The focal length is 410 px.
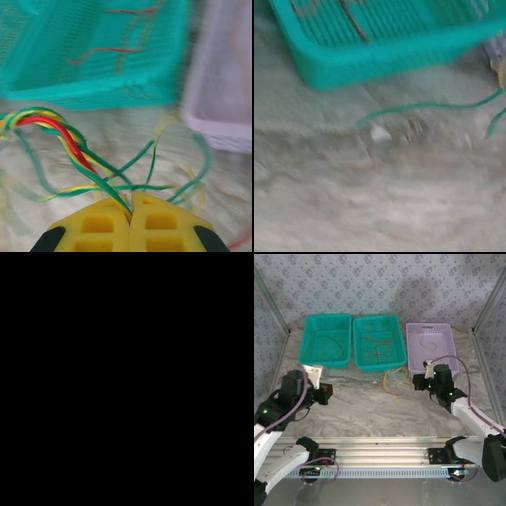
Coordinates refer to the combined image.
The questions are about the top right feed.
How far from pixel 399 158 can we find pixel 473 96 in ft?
0.447

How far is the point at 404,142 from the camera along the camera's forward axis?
1.457 feet

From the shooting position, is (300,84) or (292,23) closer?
(292,23)

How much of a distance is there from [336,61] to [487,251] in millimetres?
241

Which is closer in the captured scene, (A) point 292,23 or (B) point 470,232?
(A) point 292,23

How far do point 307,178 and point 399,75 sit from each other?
0.562 ft

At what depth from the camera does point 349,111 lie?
0.443 meters

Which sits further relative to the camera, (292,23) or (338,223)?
(338,223)

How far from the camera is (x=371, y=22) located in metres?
0.511

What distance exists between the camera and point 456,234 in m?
0.407

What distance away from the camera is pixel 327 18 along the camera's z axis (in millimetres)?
493

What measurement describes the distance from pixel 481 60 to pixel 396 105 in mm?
148

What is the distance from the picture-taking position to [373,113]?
1.479 ft

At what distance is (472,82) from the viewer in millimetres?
516

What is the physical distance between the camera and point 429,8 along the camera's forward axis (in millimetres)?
546

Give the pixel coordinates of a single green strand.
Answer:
(433, 106)

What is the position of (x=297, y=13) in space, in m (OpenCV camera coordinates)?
(-0.095, -0.127, 0.483)

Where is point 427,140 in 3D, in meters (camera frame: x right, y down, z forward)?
(0.051, 0.017, 0.453)
